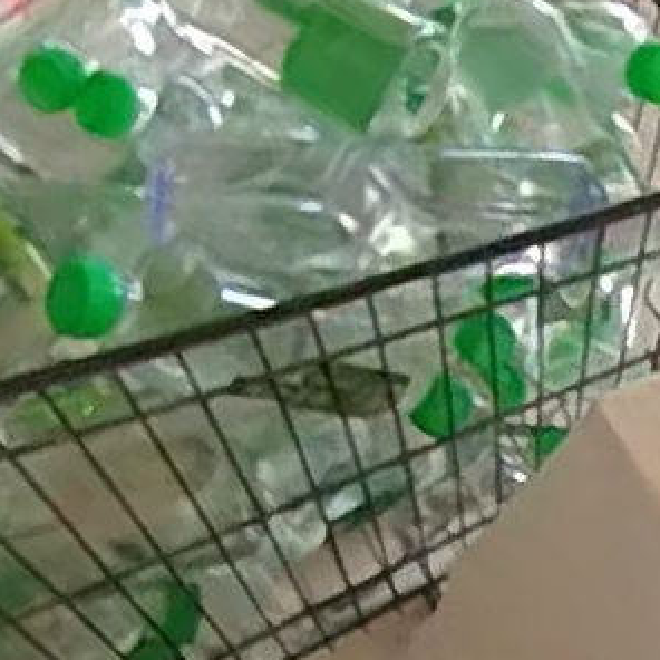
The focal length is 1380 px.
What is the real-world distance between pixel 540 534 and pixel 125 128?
28.5cm

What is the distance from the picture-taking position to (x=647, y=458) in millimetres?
551

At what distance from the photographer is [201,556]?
693 millimetres

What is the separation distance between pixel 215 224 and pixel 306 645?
0.276m

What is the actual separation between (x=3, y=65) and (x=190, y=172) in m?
0.144

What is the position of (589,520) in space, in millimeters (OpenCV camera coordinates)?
(112, 82, 594)

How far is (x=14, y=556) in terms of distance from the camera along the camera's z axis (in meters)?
0.647

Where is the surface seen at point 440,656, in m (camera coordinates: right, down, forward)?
(0.065, 0.192, 0.814)

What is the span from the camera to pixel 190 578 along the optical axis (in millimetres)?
708

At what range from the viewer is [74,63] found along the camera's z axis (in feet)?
2.197

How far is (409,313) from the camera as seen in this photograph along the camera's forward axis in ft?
2.166

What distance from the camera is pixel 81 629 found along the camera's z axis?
2.314 feet

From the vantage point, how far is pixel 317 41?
67.5cm

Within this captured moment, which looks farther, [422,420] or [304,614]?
[304,614]

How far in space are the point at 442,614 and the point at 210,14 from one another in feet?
1.225

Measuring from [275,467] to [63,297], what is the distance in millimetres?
233

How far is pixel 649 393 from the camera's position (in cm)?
57.6

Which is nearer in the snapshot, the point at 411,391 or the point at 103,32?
the point at 411,391

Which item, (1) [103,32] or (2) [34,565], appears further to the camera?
(1) [103,32]

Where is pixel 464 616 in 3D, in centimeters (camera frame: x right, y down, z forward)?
(7.6, 16.1, 77.7)

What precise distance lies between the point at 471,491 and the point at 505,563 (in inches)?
2.89
